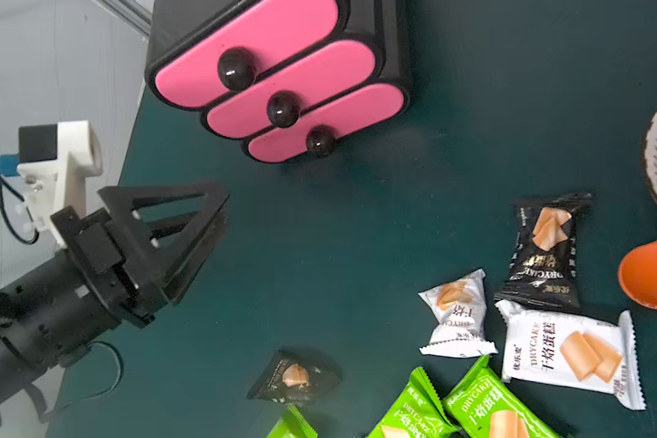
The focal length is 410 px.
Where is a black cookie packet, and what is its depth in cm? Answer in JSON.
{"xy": [539, 284], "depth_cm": 29.9}
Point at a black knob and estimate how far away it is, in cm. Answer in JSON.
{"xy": [238, 71], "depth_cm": 34.7}
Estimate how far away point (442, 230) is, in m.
0.359
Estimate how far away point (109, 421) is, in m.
0.552
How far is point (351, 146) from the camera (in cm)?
43.9
